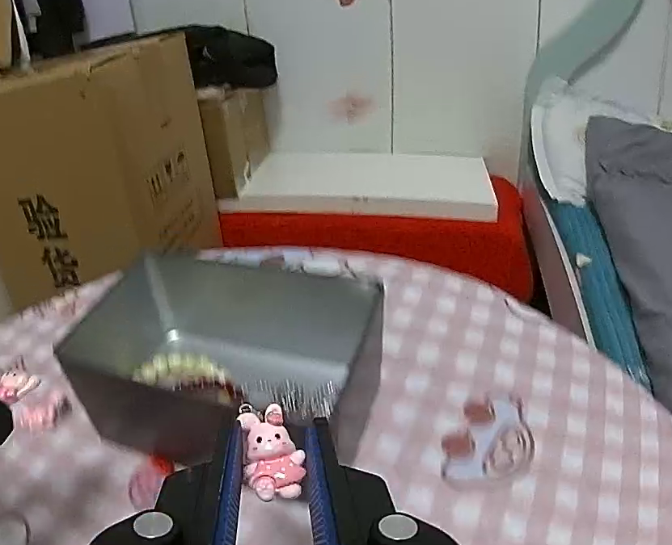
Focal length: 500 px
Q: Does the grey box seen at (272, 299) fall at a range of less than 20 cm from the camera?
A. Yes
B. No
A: B. No
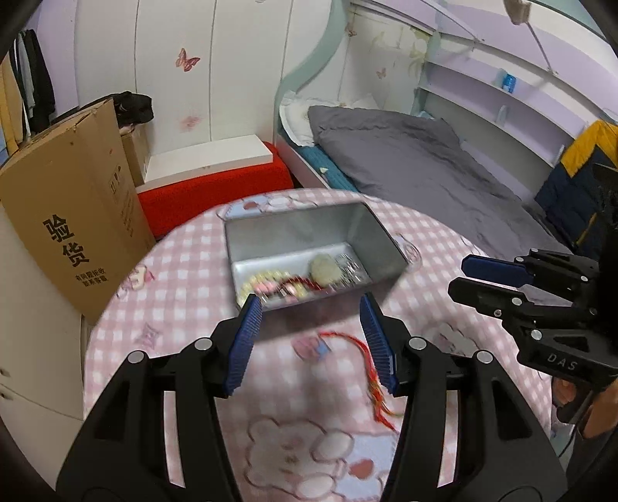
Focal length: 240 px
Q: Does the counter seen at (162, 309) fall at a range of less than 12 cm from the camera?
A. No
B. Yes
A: A. No
